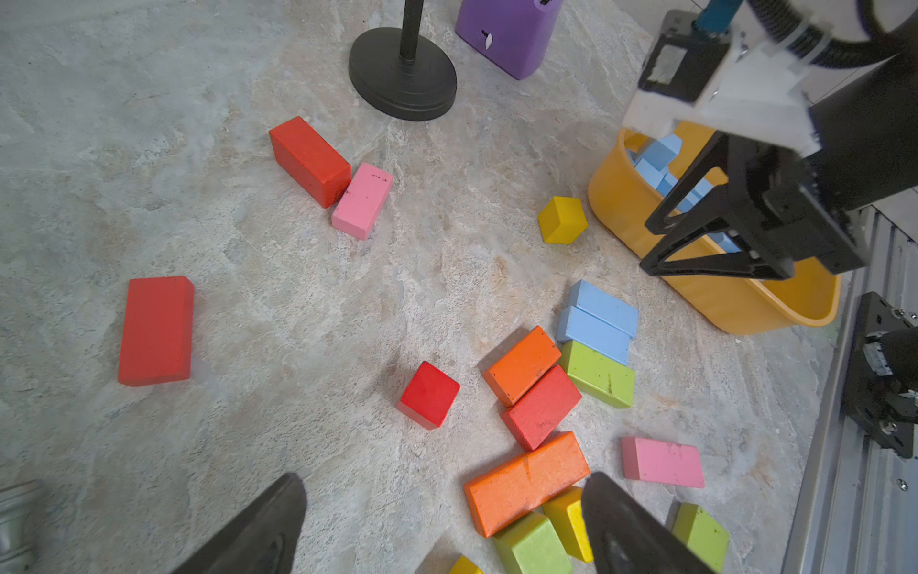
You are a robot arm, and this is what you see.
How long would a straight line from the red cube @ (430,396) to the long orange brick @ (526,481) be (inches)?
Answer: ~3.3 inches.
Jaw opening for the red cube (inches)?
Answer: ~1.1 inches.
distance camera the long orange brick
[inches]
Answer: ~8.2 inches.
